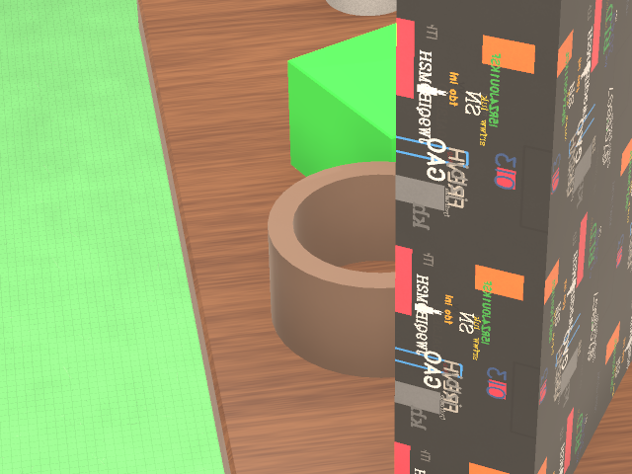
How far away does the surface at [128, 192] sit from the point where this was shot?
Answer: 2134 millimeters, roughly.
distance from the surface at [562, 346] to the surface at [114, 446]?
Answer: roughly 1092 millimeters
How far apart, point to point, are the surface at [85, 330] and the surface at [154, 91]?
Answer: About 873 millimeters apart.
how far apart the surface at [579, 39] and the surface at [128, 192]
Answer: 1489 millimeters or so.
